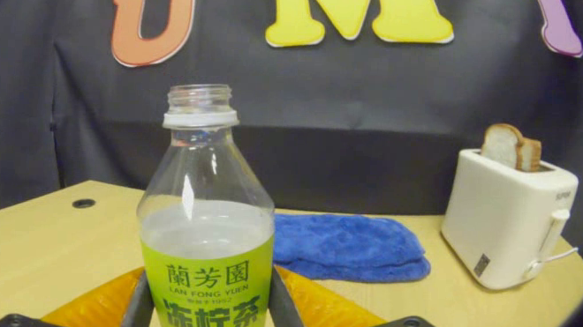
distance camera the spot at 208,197 10.0cm
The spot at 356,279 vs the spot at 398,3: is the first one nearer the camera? yes
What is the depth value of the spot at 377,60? 50.1cm
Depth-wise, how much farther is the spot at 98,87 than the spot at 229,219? 56.6cm
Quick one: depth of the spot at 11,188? 58.6cm
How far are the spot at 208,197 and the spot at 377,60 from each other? 50.2cm
